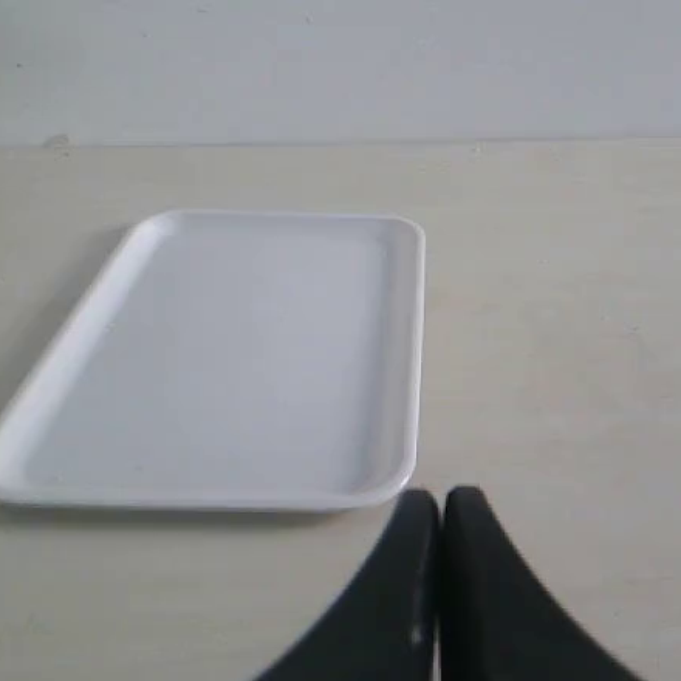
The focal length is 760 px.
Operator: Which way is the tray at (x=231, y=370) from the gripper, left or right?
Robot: From what I can see, left.
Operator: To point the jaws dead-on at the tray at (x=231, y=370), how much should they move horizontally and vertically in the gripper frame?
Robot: It's 11.2 cm to the left and 8.6 cm down in the gripper's frame.
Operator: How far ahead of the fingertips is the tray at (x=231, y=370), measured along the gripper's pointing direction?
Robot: 27.6 cm ahead.
